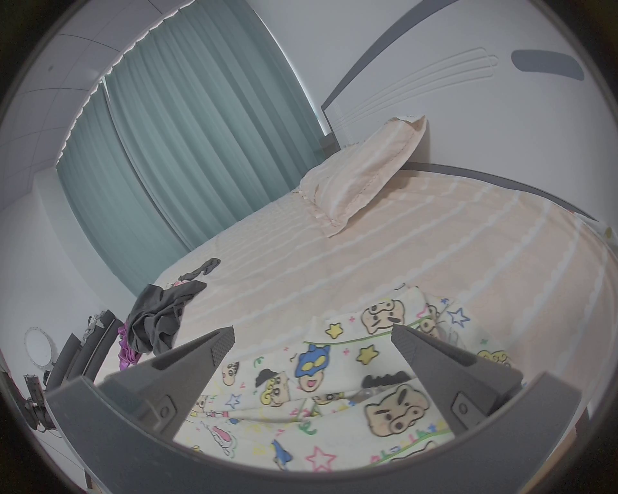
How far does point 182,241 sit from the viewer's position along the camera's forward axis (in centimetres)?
150.5

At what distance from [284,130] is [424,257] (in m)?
1.540

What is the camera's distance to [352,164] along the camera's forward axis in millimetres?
444

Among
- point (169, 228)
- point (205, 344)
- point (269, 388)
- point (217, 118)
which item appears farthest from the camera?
point (169, 228)

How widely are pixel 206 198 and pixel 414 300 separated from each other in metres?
1.716

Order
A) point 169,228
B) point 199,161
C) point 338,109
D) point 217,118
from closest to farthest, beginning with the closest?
1. point 338,109
2. point 217,118
3. point 199,161
4. point 169,228

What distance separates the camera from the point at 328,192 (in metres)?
0.470

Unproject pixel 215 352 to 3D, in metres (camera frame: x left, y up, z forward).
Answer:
(0.047, -0.053, 0.067)

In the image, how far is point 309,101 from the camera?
1.170 metres

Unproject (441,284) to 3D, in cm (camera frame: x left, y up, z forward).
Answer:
(-18.4, -5.2, 19.0)

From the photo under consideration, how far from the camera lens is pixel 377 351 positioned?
0.486ft

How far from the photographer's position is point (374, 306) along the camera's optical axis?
0.190 meters

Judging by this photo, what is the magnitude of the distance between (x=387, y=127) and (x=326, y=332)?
591mm

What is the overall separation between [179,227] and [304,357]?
6.135 feet

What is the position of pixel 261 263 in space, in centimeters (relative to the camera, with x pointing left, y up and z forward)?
(13.5, -4.8, 46.4)

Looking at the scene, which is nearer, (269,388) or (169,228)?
(269,388)

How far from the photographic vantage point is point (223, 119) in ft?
3.639

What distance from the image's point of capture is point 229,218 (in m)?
1.507

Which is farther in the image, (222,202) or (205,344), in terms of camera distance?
(222,202)

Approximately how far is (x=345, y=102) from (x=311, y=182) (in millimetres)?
488

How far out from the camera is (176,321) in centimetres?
40.8

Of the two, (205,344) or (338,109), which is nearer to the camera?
(205,344)

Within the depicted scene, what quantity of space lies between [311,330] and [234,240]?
0.761m
